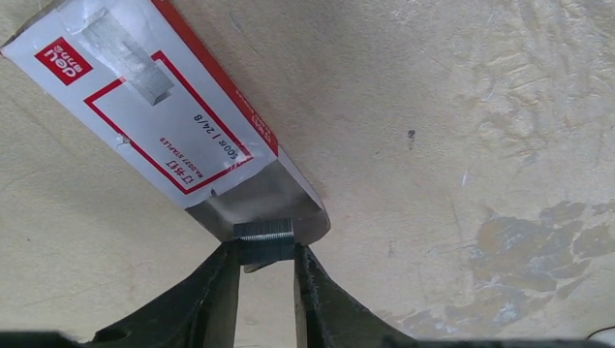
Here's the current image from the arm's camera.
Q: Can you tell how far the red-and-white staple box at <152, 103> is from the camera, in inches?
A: 4.3 inches or so.
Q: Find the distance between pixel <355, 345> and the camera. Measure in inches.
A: 2.5 inches from the camera.
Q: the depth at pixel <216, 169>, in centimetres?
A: Approximately 12.9 centimetres.
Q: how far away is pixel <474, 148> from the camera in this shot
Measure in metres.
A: It's roughly 0.153 metres from the lens.
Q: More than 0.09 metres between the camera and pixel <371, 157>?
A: Yes.
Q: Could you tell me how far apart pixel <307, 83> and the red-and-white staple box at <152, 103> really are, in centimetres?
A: Straight line: 4.6 centimetres.
